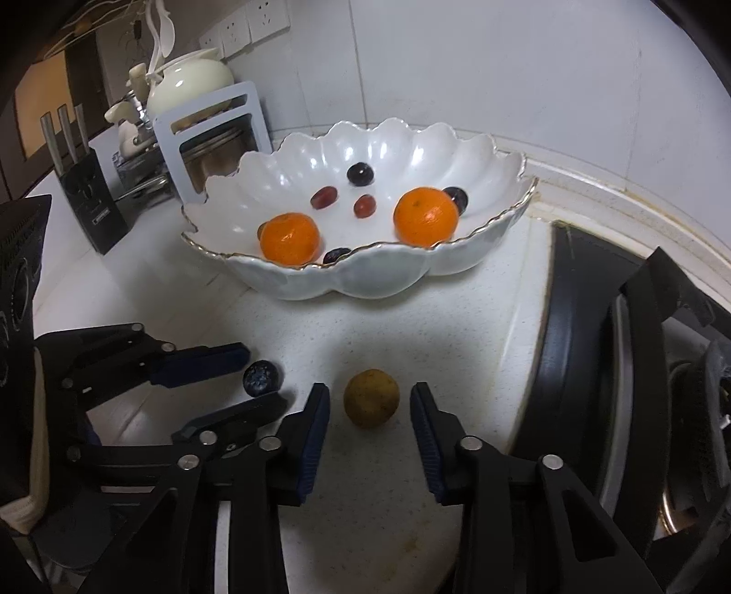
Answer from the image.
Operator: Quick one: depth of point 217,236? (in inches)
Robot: 7.5
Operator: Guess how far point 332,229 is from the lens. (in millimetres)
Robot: 241
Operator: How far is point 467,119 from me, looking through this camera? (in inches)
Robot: 10.1
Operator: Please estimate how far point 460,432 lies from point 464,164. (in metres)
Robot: 0.262
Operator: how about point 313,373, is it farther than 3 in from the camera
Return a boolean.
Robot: true
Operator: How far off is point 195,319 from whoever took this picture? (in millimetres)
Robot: 198
